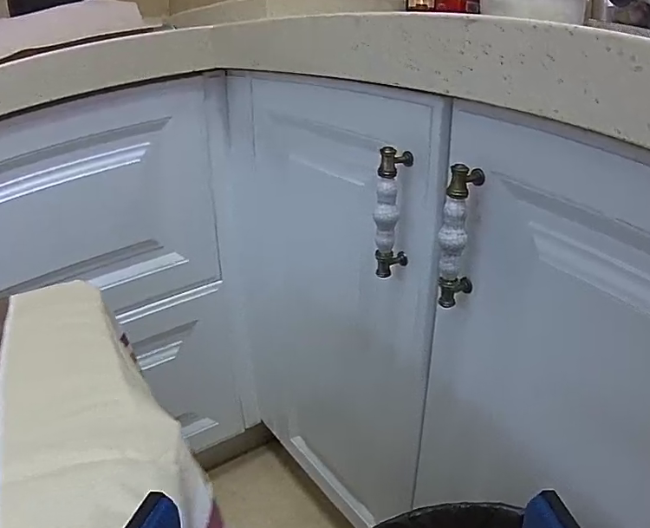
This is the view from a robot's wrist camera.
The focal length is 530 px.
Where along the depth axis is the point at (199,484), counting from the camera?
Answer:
9.3in
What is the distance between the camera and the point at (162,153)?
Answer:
26.8in
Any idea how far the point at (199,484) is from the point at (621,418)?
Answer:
11.1in
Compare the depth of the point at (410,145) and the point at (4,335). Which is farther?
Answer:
the point at (410,145)
